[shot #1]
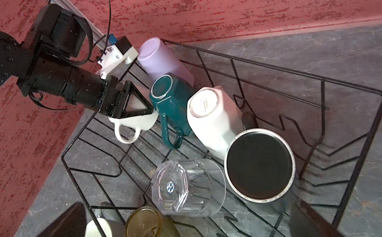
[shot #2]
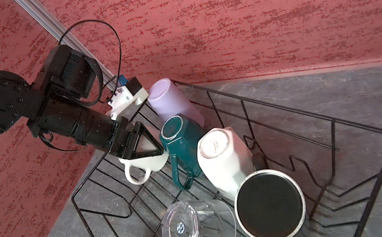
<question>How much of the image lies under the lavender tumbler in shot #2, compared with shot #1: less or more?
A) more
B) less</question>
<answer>B) less</answer>
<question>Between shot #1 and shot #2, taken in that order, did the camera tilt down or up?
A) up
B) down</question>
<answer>A) up</answer>
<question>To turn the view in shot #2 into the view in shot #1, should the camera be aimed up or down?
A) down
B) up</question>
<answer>A) down</answer>
